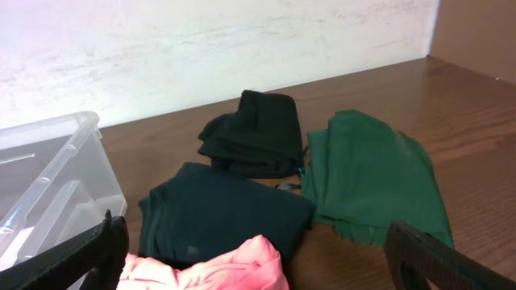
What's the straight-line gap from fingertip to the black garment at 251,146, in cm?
24.9 cm
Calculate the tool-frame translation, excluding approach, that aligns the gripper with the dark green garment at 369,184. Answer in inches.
right: 4.5 in / down: 3.0 in
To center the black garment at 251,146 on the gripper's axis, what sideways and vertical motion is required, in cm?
left: 0.6 cm / down: 7.4 cm
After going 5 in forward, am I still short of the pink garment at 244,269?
no
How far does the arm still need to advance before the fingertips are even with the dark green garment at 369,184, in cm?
15.1 cm
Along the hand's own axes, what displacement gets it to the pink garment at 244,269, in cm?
left: 0.9 cm / down: 10.6 cm / forward: 7.5 cm
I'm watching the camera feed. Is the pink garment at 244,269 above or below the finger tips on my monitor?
below
